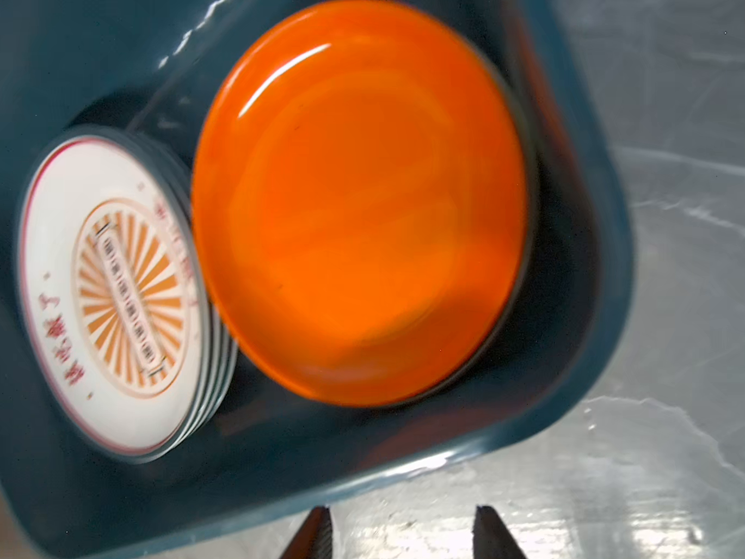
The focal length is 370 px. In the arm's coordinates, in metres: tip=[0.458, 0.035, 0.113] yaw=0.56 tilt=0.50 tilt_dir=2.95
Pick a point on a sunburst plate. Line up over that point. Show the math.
Sunburst plate: at (116, 294)
Spot straight below the gripper: (425, 475)
Offset right in the image ≈ -0.212 m
Offset up in the image ≈ 0.044 m
Image right, in the arm's axes = (cos(yaw), sin(yaw)) = (cos(0.56), sin(0.56)) = (0.847, 0.531)
Image up, in the arm's axes = (-sin(yaw), cos(yaw)) = (-0.531, 0.847)
Move = offset right × image right + offset up × image up = -0.212 × (0.847, 0.531) + 0.044 × (-0.531, 0.847) = (-0.203, -0.075) m
Target = tip + move = (0.458, 0.035) + (-0.203, -0.075) = (0.255, -0.040) m
Distance to move = √((-0.203)² + (-0.075)²) = 0.216 m
Lined up to begin with (within 0.02 m)? 0.216 ≥ 0.02, so no
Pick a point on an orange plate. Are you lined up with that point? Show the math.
Orange plate: at (359, 203)
Spot straight below the gripper: (425, 475)
Offset right in the image ≈ -0.041 m
Offset up in the image ≈ 0.085 m
Image right, in the arm's axes = (cos(yaw), sin(yaw)) = (cos(0.56), sin(0.56)) = (0.847, 0.531)
Image up, in the arm's axes = (-sin(yaw), cos(yaw)) = (-0.531, 0.847)
Move = offset right × image right + offset up × image up = -0.041 × (0.847, 0.531) + 0.085 × (-0.531, 0.847) = (-0.080, 0.050) m
Target = tip + move = (0.458, 0.035) + (-0.080, 0.050) = (0.378, 0.085) m
Distance to move = √((-0.080)² + 0.050²) = 0.094 m
Lined up (within 0.02 m)? 0.094 ≥ 0.02, so no
